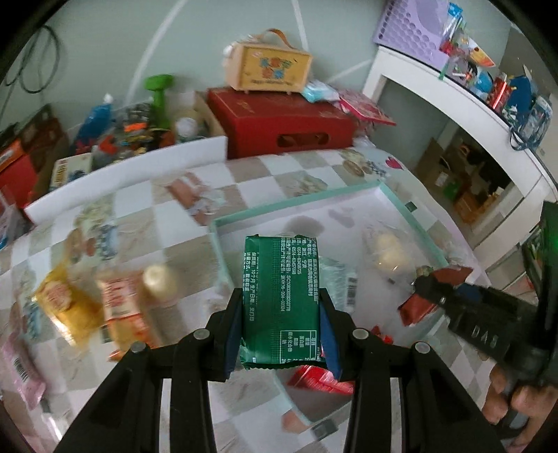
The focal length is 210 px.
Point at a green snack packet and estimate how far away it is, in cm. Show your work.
Pixel: (279, 296)
Opposite edges: (243, 301), (318, 301)
Apparent size = 318 - 243 = 75 px
Physical size ≈ 3.9 cm
Depth = focal length · physical size / apparent size = 210 · 3.9 / 75 = 10.9 cm
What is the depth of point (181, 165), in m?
0.31
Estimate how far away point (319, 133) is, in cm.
46.5
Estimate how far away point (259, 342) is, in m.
0.10
